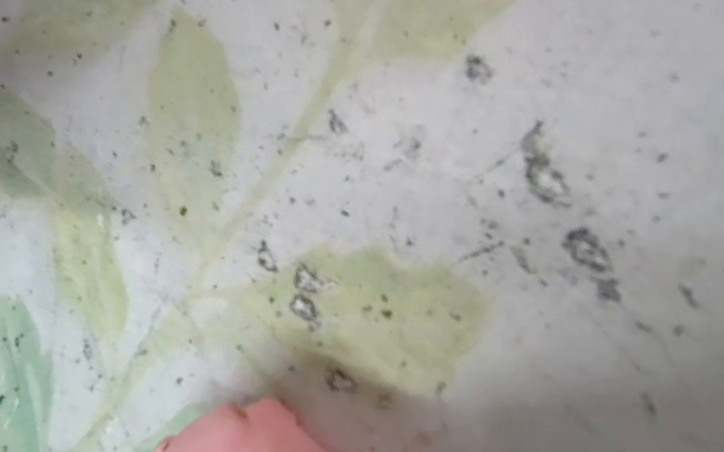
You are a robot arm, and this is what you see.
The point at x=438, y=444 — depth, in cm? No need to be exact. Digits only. 12
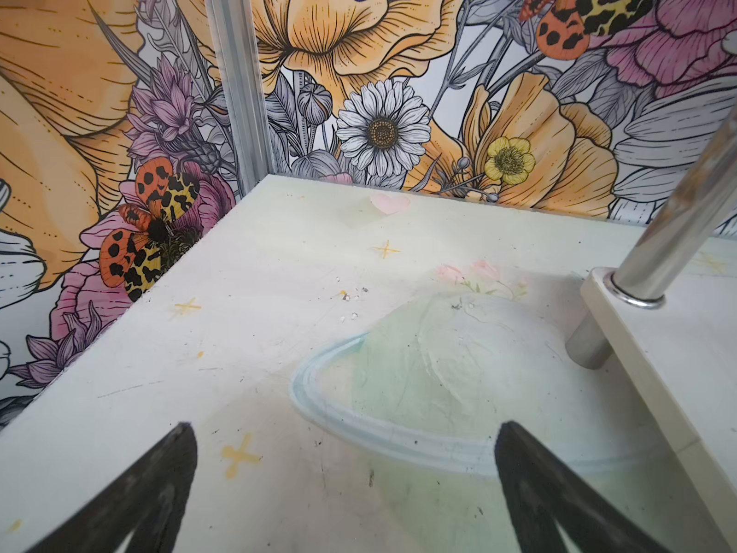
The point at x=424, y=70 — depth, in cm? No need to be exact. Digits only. 37
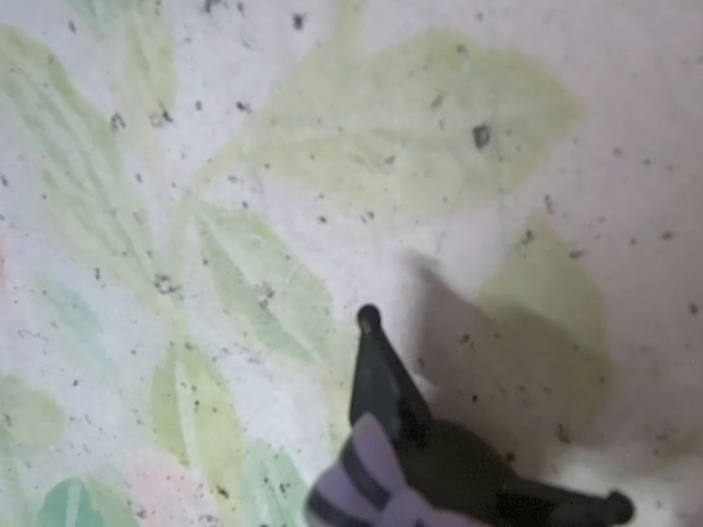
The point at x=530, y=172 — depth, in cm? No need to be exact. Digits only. 8
